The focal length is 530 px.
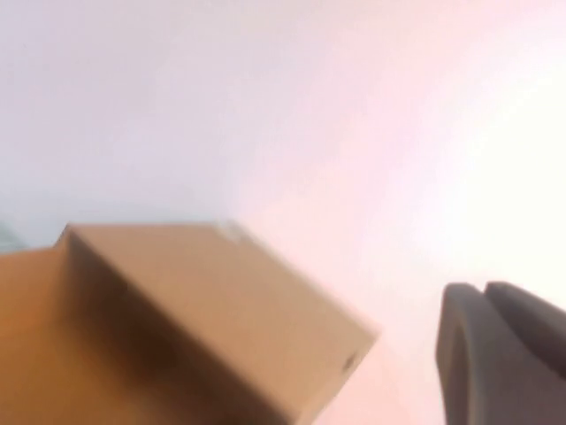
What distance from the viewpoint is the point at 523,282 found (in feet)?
2.106

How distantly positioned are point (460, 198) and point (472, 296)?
1.845 ft

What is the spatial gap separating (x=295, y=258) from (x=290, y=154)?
13.9 centimetres

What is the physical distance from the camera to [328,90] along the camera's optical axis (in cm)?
63.7

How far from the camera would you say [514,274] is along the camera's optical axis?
642 millimetres

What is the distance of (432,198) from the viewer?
25.31 inches

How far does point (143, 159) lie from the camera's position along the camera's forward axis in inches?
27.71

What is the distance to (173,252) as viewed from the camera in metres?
0.577

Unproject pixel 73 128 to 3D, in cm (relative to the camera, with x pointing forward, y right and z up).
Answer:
(70.9, -26.6, 11.8)

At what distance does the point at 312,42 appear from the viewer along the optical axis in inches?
24.69

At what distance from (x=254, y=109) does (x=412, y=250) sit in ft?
0.861

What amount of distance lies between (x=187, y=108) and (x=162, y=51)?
2.93 inches

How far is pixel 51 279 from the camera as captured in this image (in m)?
0.529

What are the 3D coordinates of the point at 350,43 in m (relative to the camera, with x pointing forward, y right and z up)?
(0.618, 0.086, 0.201)

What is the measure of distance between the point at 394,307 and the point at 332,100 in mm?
276

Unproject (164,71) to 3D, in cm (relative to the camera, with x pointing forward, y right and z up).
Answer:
(67.1, -13.8, 18.4)

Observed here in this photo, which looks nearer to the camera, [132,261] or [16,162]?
[132,261]

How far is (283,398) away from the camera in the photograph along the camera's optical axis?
44.6cm

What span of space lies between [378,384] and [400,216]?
23.9 cm
